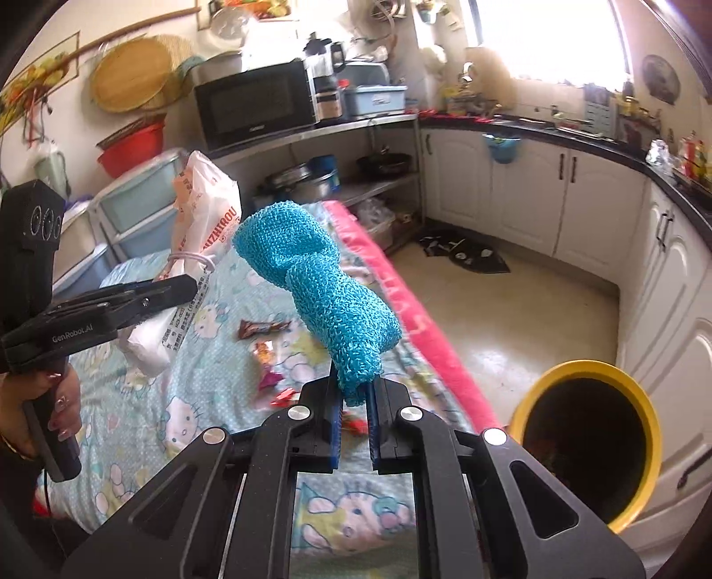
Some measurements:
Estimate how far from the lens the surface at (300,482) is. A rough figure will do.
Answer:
21 cm
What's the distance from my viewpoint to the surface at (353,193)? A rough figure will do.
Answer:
130 cm
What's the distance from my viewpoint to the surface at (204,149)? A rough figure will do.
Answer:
75 cm
